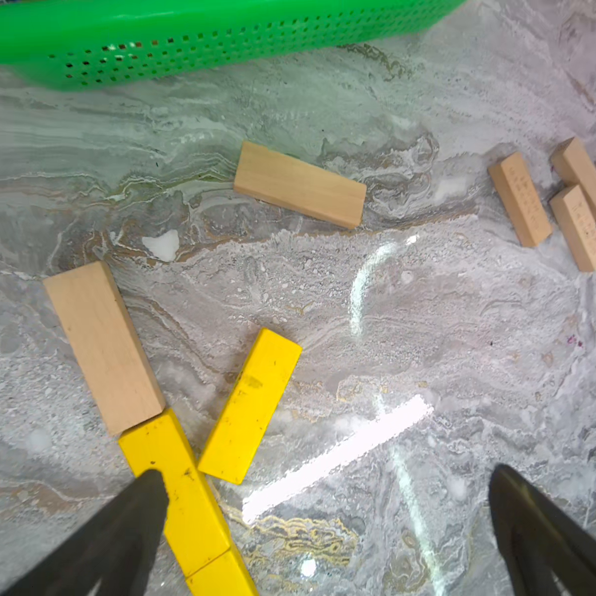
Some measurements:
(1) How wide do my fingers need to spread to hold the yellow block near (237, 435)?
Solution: Best guess: 0.029 m.
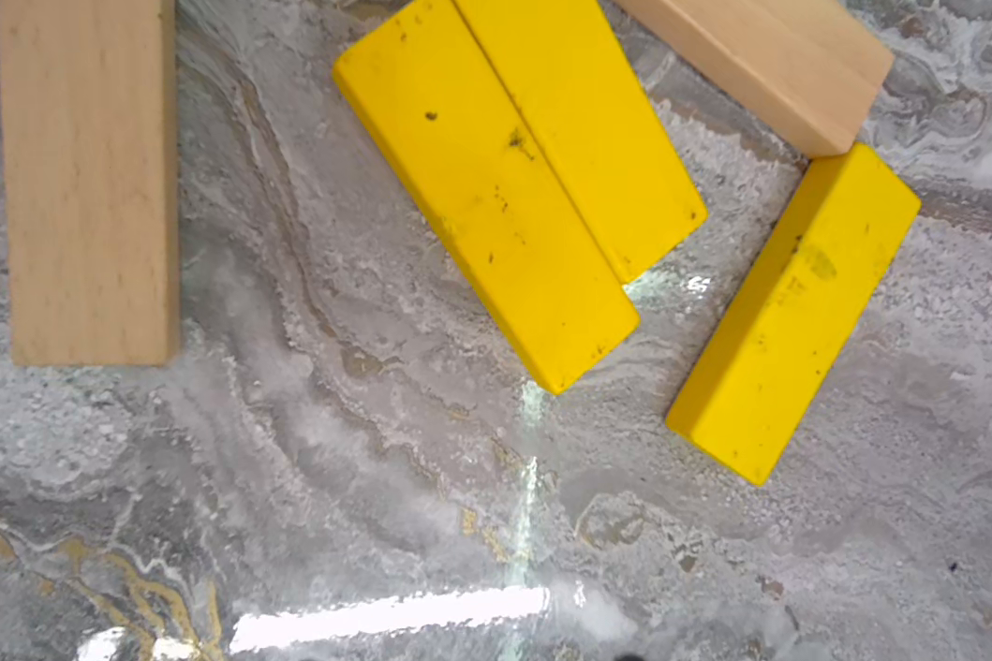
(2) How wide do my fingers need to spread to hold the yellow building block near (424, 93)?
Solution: Best guess: 0.031 m.
